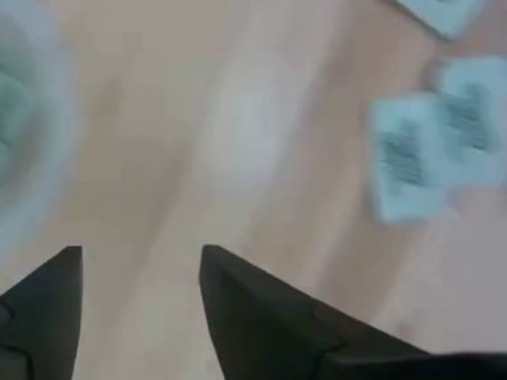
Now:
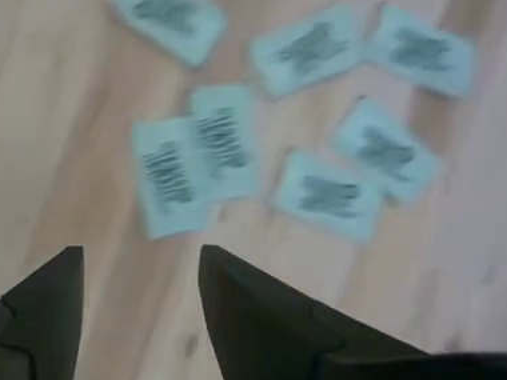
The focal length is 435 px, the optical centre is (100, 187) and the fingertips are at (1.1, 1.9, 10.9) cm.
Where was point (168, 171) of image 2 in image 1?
[404, 152]
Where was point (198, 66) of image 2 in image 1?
[450, 36]
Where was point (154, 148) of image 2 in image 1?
[392, 126]
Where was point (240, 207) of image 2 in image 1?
[480, 194]
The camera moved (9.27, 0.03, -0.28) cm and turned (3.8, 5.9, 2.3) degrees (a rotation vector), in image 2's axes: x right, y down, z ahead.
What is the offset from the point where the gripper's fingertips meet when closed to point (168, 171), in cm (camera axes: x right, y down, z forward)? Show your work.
Match in image 1: (404, 152)
Lens distortion: small
With the camera's turn undone = (404, 152) rotated by (-3.8, -5.9, -2.3) degrees = (340, 172)
Parallax in x = 340 − 168 = 172 px
Pixels from centre = 340 − 100 = 240 px
Depth = (focal length × move right − pixels from centre × move ahead) / parallax = (435 × 9.27 − 240 × (-0.28)) / 172 = (4032.45 − (-67.2)) / 172 = 4099.65 / 172 = 23.8 cm
Right of the camera = (x − centre x) × depth / focal length = (168 − 100) × 23.8 / 435 = 3.7 cm
Down from the camera = (y − centre y) × depth / focal length = (171 − 187) × 23.8 / 435 = -0.9 cm
Offset = (right, down, depth) − fingertips = (3.7, -0.9, 23.8) − (1.1, 1.9, 10.9) = (2.6, -2.8, 12.9) cm
Would closing now pinch that exact spot? no
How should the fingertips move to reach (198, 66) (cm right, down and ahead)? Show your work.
Match in image 1: (450, 36)
Lens distortion: small
With the camera's turn undone = (450, 36) rotated by (-3.8, -5.9, -2.3) degrees = (371, 65)
Parallax in x = 371 − 198 = 173 px
Pixels from centre = 371 − 100 = 271 px
Depth = (focal length × move right − pixels from centre × move ahead) / parallax = (435 × 9.27 − 271 × (-0.28)) / 173 = (4032.45 − (-75.88)) / 173 = 4108.33 / 173 = 23.7 cm
Right of the camera = (x − centre x) × depth / focal length = (198 − 100) × 23.7 / 435 = 5.3 cm
Down from the camera = (y − centre y) × depth / focal length = (66 − 187) × 23.7 / 435 = -6.6 cm
Offset = (right, down, depth) − fingertips = (5.3, -6.6, 23.7) − (1.1, 1.9, 10.9) = (4.2, -8.5, 12.8) cm
Would closing now pinch that exact spot? no
